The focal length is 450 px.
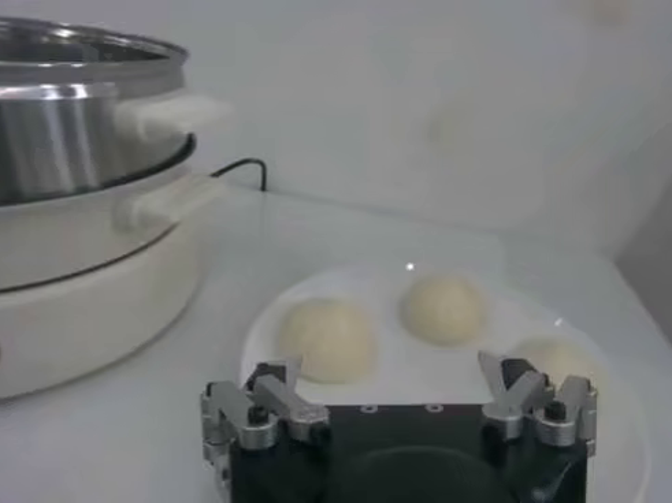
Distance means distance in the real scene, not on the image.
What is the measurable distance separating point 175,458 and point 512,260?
501 millimetres

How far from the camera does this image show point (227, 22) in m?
0.61

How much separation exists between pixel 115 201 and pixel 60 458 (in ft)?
0.56

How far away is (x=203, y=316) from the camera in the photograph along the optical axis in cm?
44.2

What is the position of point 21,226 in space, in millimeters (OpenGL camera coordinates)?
(-179, 14, -270)

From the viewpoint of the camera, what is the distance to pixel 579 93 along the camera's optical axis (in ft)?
1.79

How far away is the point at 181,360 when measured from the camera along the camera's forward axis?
38.9cm

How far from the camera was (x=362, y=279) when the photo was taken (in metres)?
0.49

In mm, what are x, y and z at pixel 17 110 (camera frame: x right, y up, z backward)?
(-166, 74, -249)

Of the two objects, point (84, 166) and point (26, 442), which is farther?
point (26, 442)

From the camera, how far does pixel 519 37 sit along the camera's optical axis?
0.53 metres

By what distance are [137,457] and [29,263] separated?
5.60 inches

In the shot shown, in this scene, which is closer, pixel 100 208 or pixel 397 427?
pixel 397 427

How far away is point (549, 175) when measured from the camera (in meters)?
0.59

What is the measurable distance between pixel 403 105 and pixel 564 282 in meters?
0.33

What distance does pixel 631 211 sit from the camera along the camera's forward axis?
0.59 m

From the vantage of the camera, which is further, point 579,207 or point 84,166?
point 579,207

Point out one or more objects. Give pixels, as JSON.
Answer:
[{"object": "baozi", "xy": [329, 339]}]
